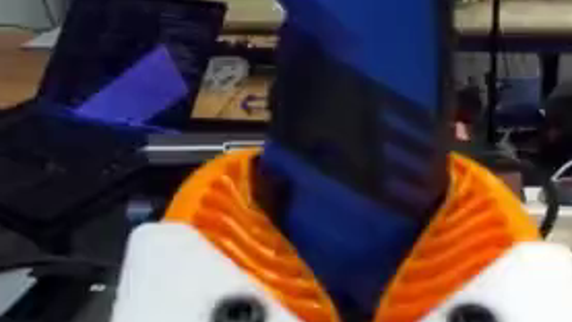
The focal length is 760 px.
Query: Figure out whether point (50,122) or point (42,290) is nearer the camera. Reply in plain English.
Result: Out of point (42,290) and point (50,122), closest to the camera is point (42,290).
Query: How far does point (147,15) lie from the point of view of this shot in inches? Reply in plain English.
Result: The distance between the lens and point (147,15) is 43.3in.
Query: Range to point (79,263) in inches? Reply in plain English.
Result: From the viewpoint of this photo, point (79,263) is 16.3in away.
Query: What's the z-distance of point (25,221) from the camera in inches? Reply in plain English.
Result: In this image, the depth of point (25,221) is roughly 33.3in.
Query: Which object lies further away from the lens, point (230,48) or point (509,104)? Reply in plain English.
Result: In terms of distance to the camera, between point (230,48) and point (509,104) the larger belongs to point (509,104).
